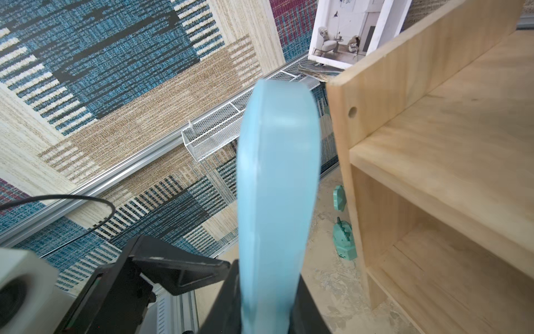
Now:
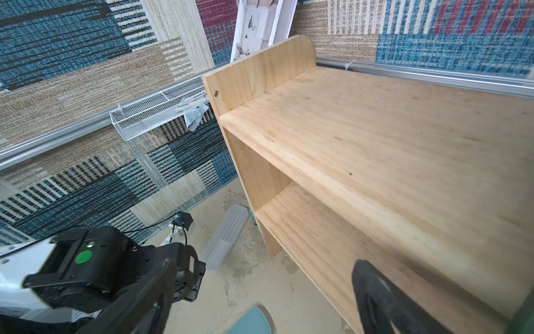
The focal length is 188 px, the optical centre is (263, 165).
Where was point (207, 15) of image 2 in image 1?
[277, 1]
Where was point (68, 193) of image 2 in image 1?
[149, 211]
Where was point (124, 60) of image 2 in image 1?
[192, 72]
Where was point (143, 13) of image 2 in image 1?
[211, 14]
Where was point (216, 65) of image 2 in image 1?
[287, 61]
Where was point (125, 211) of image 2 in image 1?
[197, 227]
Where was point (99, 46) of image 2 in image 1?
[169, 61]
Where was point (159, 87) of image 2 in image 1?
[227, 97]
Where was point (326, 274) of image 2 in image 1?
out of view
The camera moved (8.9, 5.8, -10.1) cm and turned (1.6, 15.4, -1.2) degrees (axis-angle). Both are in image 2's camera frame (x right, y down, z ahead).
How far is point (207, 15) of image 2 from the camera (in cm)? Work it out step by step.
Match in image 1: (277, 1)
Lens distortion: small, but non-square pixels can throw off triangulation
Depth by eye: about 56.6 cm
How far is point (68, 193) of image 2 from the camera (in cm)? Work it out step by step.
Match in image 1: (149, 211)
Lens distortion: small
With the camera's turn undone = (149, 211) rotated by (-1.6, -15.4, 1.2) degrees = (61, 225)
Disparity in y = 225 - 193 = 32 px
Pixels from centre = 225 - 165 = 60 px
Depth = (focal length * move down - pixels from centre * move ahead) / disparity = (188 * 5.8 - 60 * (-10.1)) / 32 = (1090.4 - (-606)) / 32 = 1696.4 / 32 = 53.0 cm
